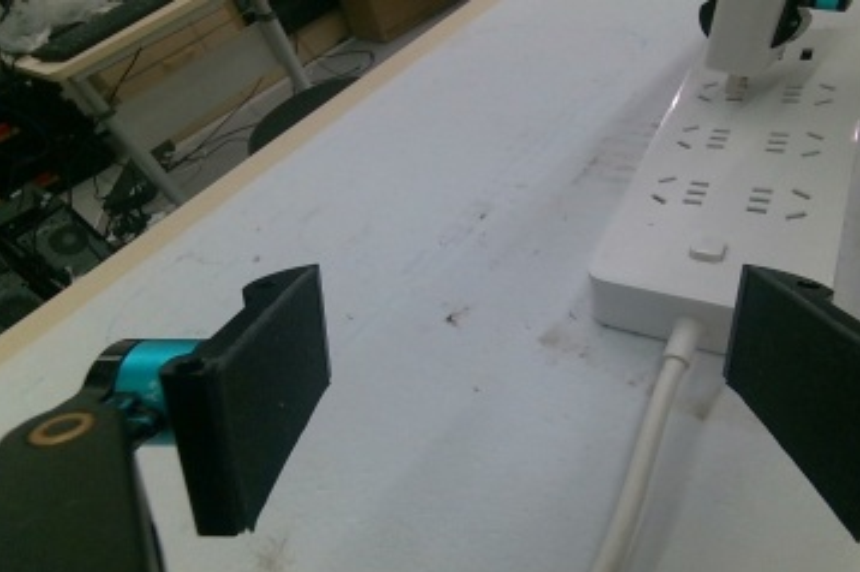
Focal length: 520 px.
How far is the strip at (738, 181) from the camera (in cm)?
21.4
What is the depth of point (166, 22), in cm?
114.9
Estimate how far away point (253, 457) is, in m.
0.075
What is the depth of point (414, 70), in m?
0.475
